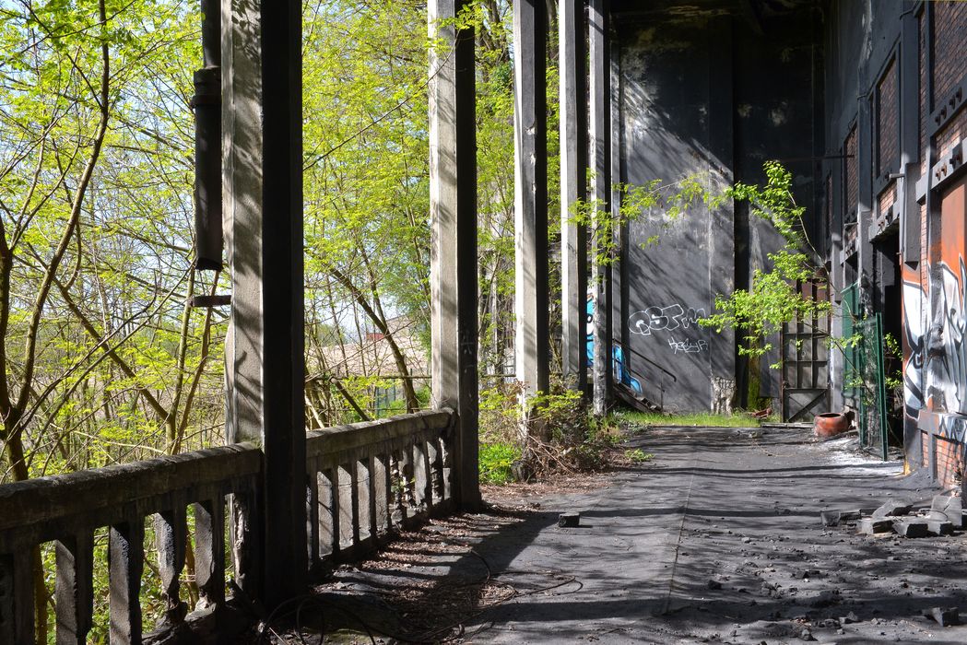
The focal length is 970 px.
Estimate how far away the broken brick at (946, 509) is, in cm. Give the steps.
Endpoints: (931, 500), (966, 524)
True span ≈ 36.3 cm
Span in pixels = sqrt((966 - 931)^2 + (524 - 500)^2) = 42 px
Depth = focal length * true span / span in pixels = 970 * 36.3 / 42 = 838.4 cm
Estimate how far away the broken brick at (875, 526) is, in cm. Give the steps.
Endpoints: (857, 526), (892, 526)
True span ≈ 29.2 cm
Span in pixels = 892 - 857 = 35 px
Depth = focal length * true span / span in pixels = 970 * 29.2 / 35 = 809.3 cm
